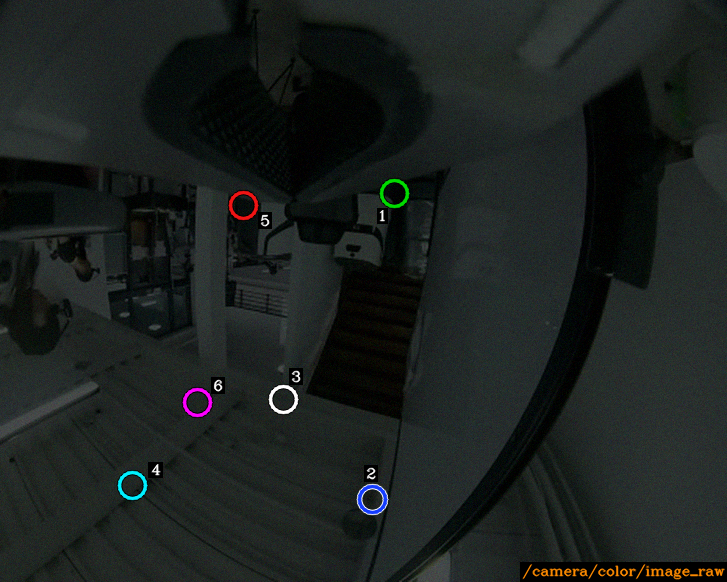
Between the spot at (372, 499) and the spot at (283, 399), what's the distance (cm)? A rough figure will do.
118 cm.
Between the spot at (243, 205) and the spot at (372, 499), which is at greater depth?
The spot at (243, 205).
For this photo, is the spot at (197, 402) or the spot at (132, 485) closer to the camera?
The spot at (132, 485).
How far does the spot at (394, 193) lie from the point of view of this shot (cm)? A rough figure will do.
254 cm.
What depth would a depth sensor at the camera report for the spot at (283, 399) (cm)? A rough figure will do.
199 cm.
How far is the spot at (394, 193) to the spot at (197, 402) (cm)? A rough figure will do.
307 cm.
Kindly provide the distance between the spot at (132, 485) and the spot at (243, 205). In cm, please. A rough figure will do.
266 cm.
